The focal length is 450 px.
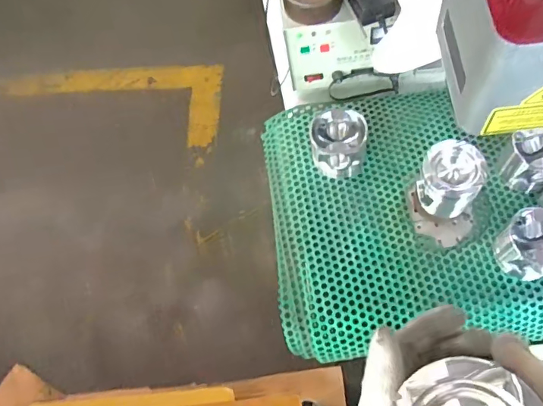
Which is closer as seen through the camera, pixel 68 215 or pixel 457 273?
pixel 457 273

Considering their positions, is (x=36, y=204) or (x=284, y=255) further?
(x=36, y=204)

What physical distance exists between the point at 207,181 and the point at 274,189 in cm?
88.8

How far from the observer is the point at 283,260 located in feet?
2.063

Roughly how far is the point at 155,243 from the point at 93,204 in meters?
0.277

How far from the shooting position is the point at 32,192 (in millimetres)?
1595

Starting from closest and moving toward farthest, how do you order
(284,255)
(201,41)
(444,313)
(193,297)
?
(444,313), (284,255), (193,297), (201,41)

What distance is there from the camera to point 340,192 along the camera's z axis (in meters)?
0.646

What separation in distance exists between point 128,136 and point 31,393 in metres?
0.842

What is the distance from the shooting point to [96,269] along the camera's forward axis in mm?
1490

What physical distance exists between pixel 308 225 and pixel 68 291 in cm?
110.7

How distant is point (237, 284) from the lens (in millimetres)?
1343

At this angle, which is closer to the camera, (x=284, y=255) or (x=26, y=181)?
(x=284, y=255)

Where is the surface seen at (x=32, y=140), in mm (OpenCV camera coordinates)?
(-811, -215, 1663)

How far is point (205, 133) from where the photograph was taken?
162.4 centimetres

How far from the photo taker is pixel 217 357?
124.3cm

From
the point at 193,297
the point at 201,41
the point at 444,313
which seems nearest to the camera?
the point at 444,313

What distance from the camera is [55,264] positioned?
1.520 m

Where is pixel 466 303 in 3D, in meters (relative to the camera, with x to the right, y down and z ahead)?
(0.255, 0.131, 0.558)

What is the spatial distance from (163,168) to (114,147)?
205 mm

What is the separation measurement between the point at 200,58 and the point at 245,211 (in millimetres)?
1116

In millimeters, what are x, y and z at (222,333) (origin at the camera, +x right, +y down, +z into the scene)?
(-130, 366, 1279)

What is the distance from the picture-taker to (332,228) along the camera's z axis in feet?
2.064
